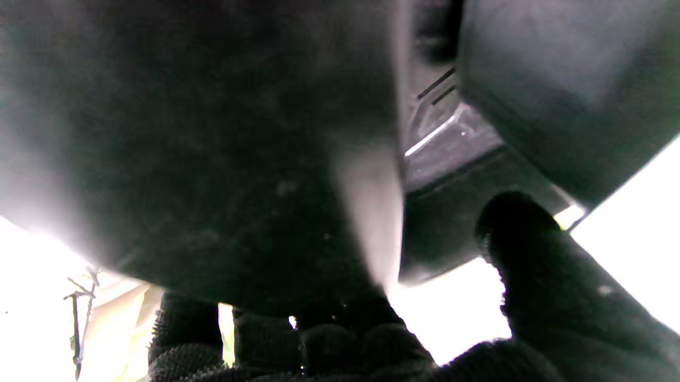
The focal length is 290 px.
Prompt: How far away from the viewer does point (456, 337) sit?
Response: Roughly 41.6 centimetres from the viewpoint.

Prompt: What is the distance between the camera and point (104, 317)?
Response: Maybe 59.3 centimetres.

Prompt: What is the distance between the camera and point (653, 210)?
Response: I'd estimate 45.0 centimetres.

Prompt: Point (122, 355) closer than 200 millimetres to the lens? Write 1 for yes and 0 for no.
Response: 0

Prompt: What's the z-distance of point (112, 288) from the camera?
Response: The camera is 59.7 centimetres from point (112, 288).

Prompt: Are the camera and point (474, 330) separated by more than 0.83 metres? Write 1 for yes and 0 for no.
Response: 0

